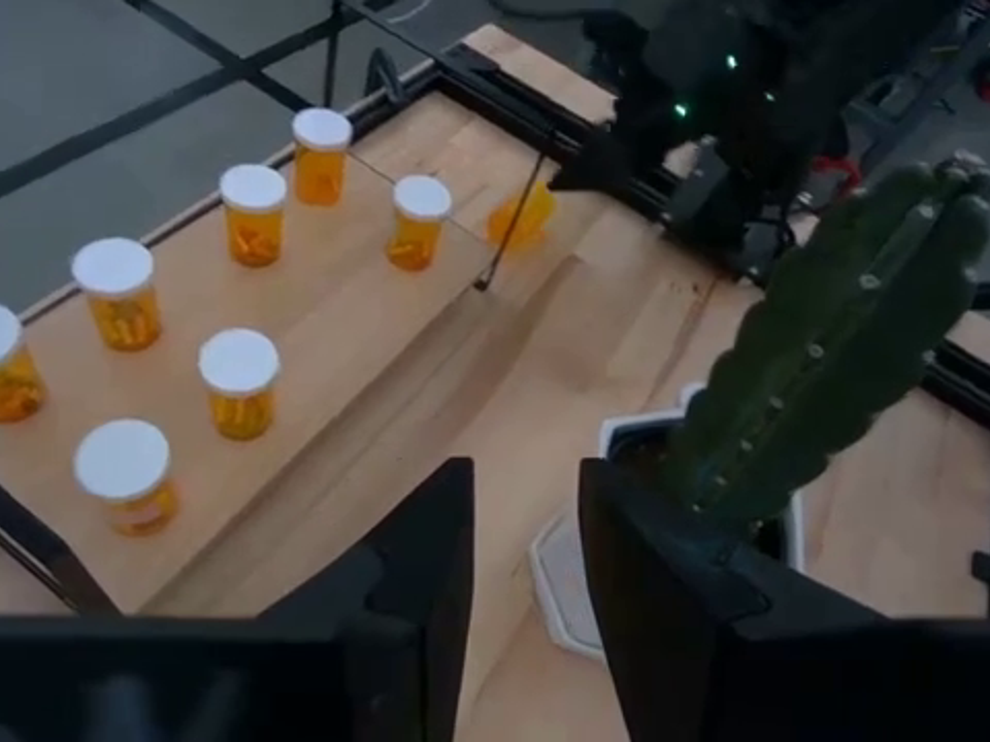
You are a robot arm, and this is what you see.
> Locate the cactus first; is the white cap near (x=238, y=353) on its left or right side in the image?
Left
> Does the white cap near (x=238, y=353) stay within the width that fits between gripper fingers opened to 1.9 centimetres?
No
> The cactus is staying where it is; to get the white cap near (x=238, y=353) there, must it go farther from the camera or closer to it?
Closer
